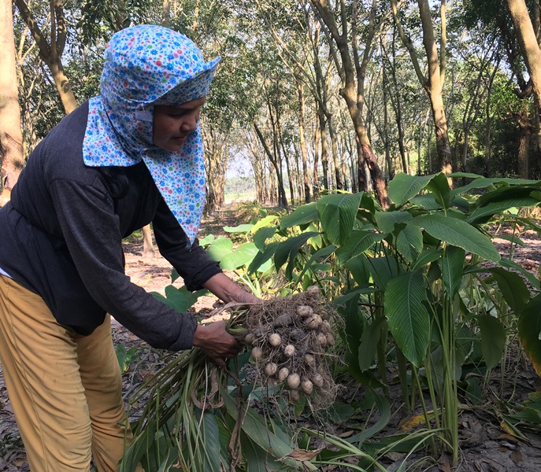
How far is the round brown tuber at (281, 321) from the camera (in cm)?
156.4
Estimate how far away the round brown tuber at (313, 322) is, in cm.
154.7
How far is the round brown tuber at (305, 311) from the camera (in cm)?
156.4
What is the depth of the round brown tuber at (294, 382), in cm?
147.4
